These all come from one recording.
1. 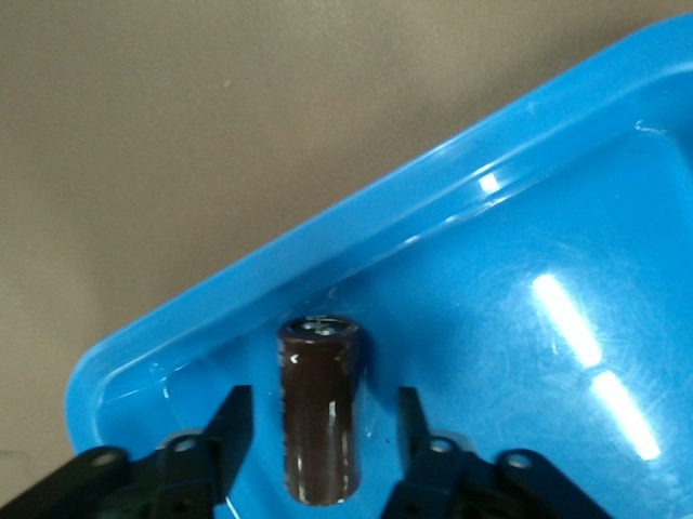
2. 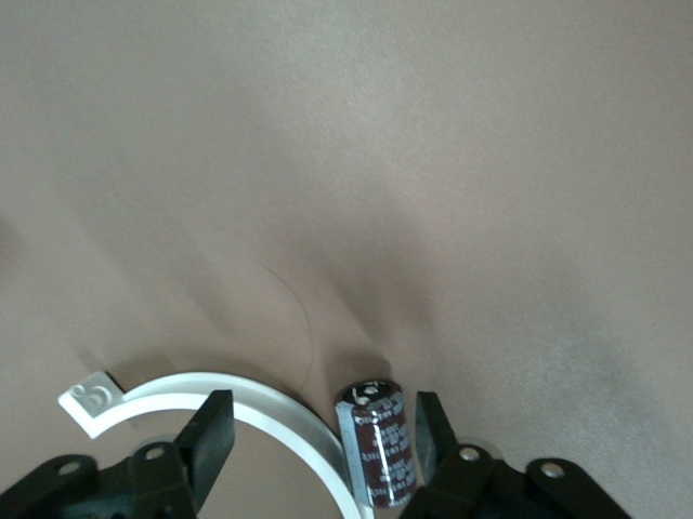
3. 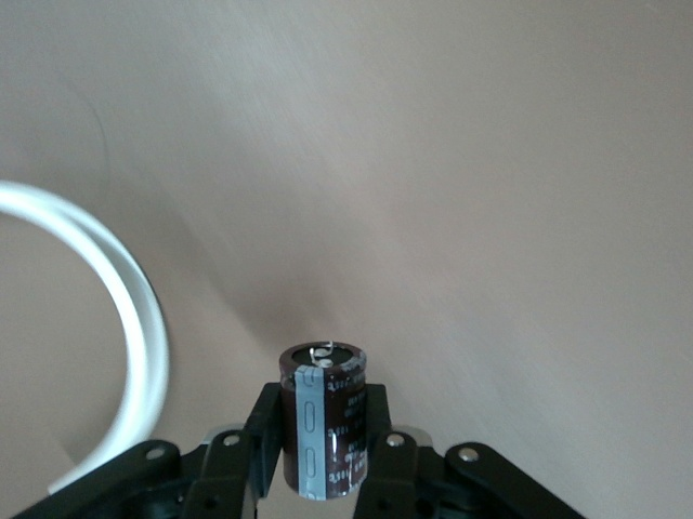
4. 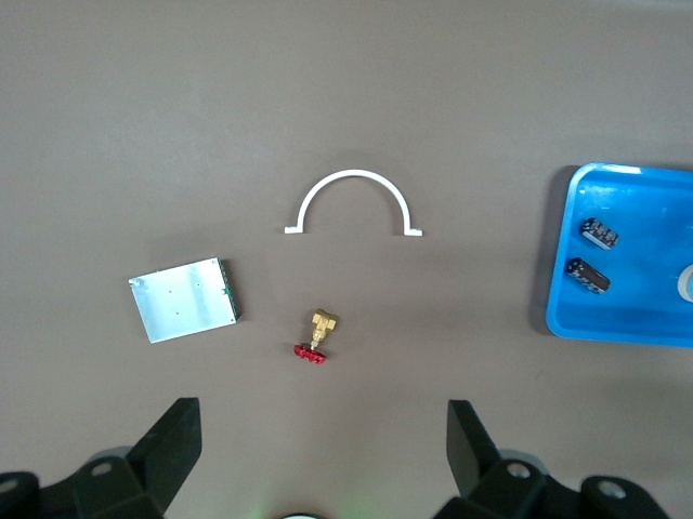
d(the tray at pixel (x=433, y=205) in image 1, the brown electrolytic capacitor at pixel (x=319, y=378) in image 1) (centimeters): 6.2
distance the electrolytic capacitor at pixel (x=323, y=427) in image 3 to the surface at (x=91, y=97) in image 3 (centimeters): 18.8
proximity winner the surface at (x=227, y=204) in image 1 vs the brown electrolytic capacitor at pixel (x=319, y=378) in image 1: brown electrolytic capacitor at pixel (x=319, y=378) in image 1
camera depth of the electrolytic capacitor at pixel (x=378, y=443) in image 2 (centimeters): 17.3
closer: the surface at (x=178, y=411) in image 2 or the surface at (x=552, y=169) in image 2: surface at (x=552, y=169) in image 2
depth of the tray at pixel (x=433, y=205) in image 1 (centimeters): 12.4
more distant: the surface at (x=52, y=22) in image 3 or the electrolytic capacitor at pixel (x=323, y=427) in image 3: surface at (x=52, y=22) in image 3
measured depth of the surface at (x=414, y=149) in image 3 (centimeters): 20.3
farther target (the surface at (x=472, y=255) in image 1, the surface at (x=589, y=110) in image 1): surface at (x=472, y=255) in image 1
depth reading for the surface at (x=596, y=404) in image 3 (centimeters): 21.9
